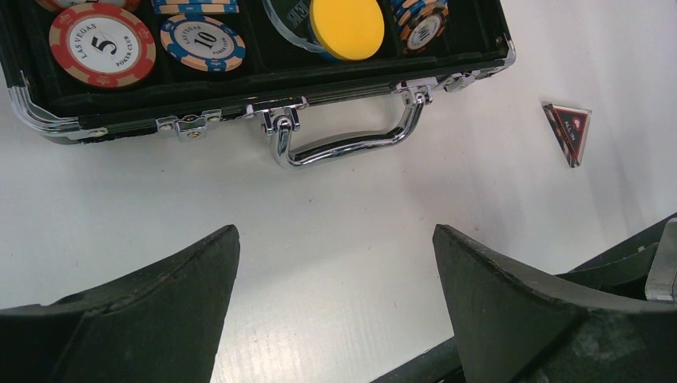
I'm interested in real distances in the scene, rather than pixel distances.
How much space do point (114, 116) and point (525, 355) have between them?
164mm

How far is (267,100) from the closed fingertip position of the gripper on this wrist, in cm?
7.6

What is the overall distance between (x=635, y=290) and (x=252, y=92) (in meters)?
0.226

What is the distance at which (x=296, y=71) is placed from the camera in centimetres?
17.4

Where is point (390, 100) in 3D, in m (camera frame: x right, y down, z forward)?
(0.037, -0.067, 0.251)

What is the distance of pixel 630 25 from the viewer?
1.432 ft

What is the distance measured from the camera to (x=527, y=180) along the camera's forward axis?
0.310 metres

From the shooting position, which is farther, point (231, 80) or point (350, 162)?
point (350, 162)

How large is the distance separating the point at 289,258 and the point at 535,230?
0.231 m

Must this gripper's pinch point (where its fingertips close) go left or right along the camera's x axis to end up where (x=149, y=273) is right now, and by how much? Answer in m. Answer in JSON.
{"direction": "left", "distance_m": 0.050}

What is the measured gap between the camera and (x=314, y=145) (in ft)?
0.721

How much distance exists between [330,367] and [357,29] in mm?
206

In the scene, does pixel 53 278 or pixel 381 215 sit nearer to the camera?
pixel 53 278

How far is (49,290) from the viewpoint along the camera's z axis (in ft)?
0.501

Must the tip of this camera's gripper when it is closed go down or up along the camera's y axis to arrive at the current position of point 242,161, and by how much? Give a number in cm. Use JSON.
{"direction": "up", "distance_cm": 3.6}

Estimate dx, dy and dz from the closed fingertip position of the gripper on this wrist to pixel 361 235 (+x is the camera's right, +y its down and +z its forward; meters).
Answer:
(0.015, 0.011, 0.078)

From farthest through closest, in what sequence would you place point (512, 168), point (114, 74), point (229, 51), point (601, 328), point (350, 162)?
point (512, 168)
point (350, 162)
point (229, 51)
point (114, 74)
point (601, 328)

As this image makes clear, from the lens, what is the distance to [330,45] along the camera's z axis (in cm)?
20.1

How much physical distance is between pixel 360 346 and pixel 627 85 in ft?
1.497

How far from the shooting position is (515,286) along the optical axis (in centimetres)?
8.2

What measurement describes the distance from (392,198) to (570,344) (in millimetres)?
181

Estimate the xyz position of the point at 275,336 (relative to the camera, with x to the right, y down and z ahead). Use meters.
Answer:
(-0.037, 0.082, 0.195)

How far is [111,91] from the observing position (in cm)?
15.2

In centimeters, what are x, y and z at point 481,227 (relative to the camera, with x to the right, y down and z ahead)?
(11.5, 2.8, 27.8)

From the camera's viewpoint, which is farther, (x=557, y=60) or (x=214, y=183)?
(x=557, y=60)

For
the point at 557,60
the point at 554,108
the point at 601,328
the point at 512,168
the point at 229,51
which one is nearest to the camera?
the point at 601,328

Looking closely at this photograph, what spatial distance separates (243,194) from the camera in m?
0.196
